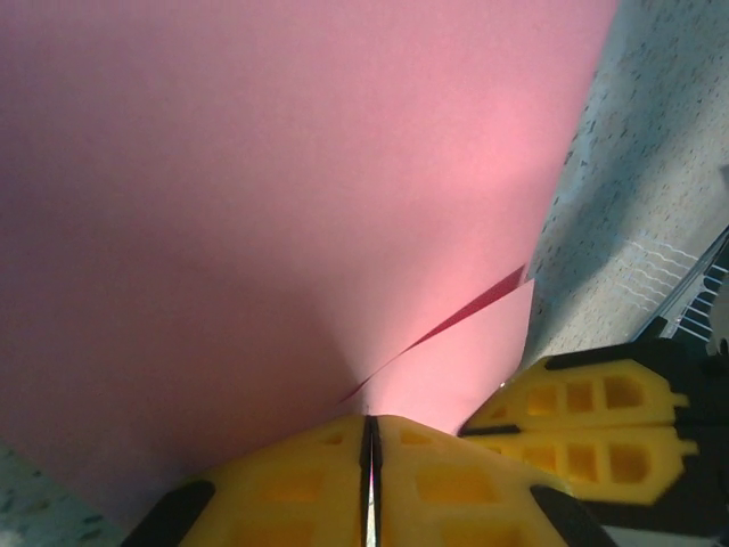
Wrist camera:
Q1. Please estimate how far the paper @ (286, 205) lies from the point at (384, 212). In centimetres, please.
A1. 1.8

Q2. what is distance of the paper @ (286, 205) to the camera
In centimetres, please.
A2. 5.3

Q3. Nearer to camera: the point at (449, 52), or the point at (579, 179)?
A3. point at (449, 52)

Q4. Determine whether the point at (384, 212) is positioned at a distance of less than 16 cm from the camera. True or false?
A4. True.

Q5. Could you estimate how far the point at (263, 497) is from the camera, in centimetres?
A5. 6.0

Q6. Depth of the point at (437, 210) from the viewer, in centimetres?
A6. 7.5

